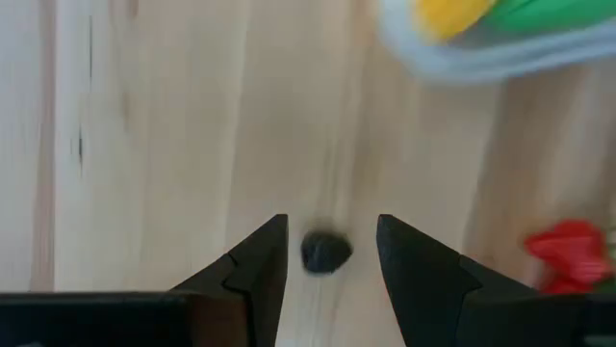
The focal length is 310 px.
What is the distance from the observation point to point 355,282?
0.592 ft

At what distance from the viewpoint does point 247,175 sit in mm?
165

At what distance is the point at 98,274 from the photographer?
0.169 meters

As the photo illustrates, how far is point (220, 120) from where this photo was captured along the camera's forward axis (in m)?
0.158

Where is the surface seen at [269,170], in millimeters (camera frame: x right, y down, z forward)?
(-22, -4, 165)

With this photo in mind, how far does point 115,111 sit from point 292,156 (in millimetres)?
91

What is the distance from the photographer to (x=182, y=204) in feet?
0.541

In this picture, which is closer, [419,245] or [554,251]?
[419,245]

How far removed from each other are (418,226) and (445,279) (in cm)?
11.7

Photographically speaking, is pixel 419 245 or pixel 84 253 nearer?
pixel 419 245

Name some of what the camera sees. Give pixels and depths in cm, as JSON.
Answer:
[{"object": "small dark berry", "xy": [327, 253], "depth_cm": 16.6}]

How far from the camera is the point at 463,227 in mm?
179

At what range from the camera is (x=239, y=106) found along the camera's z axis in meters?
0.158

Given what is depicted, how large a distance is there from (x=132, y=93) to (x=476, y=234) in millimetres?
201

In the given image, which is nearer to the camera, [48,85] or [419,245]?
[419,245]

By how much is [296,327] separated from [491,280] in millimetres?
145

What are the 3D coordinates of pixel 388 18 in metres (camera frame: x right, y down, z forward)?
(0.039, -0.079, 0.155)

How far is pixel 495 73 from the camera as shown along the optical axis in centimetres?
16.3
